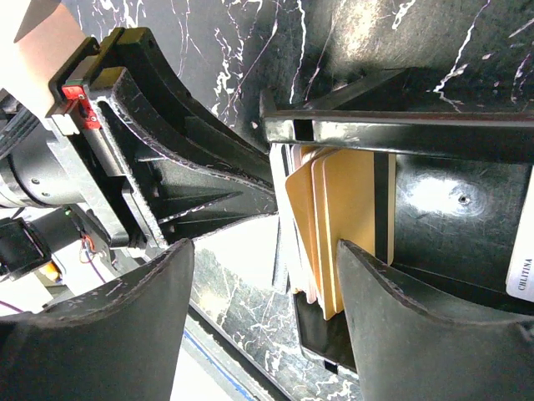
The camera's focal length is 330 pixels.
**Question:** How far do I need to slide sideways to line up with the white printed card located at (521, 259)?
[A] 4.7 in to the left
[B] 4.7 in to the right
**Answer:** [B]

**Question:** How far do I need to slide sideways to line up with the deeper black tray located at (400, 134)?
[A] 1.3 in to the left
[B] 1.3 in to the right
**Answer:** [B]

